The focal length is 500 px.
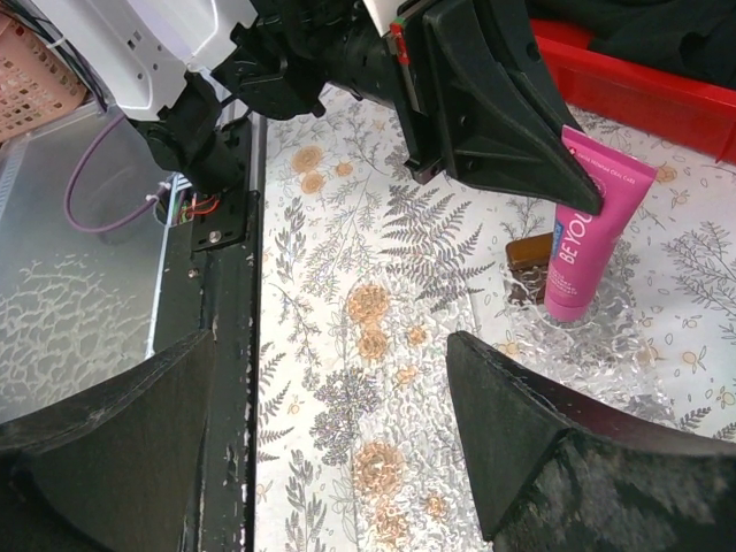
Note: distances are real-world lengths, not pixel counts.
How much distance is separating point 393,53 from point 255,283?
333 mm

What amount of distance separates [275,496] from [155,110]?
0.37m

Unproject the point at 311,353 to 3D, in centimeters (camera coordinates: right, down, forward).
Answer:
(-5.4, 7.3, 46.2)

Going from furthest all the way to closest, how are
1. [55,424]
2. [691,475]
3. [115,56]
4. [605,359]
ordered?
[115,56], [605,359], [55,424], [691,475]

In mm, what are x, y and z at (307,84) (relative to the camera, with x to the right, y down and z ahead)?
(-42, -132, 343)

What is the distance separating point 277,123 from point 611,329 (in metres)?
0.46

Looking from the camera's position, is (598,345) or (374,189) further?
(374,189)

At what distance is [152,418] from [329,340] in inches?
14.45

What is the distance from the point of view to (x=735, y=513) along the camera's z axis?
49 mm

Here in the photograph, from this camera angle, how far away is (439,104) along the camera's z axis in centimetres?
25.7

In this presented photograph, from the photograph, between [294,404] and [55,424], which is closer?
[55,424]

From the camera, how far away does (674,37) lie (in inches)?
14.95

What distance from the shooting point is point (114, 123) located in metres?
0.75

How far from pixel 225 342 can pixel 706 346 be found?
406 millimetres

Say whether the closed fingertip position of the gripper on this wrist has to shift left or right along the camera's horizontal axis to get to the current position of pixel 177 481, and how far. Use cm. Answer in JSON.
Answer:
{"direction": "left", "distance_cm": 3.3}

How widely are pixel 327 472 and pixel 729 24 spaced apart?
470mm

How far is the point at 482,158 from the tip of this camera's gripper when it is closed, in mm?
179

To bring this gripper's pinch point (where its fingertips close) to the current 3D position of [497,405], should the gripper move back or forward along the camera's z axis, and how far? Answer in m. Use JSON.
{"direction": "back", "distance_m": 0.043}

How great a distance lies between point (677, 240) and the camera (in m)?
0.41

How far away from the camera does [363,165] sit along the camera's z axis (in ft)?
1.82

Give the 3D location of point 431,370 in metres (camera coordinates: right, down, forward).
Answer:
(0.052, 0.079, 0.420)

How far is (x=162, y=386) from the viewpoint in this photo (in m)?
0.10

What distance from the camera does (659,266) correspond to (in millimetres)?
405

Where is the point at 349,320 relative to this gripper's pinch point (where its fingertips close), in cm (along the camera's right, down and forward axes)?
(-0.7, 2.1, 31.8)

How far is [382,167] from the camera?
0.54 metres

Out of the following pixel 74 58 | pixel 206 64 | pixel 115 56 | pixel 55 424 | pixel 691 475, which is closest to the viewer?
pixel 691 475
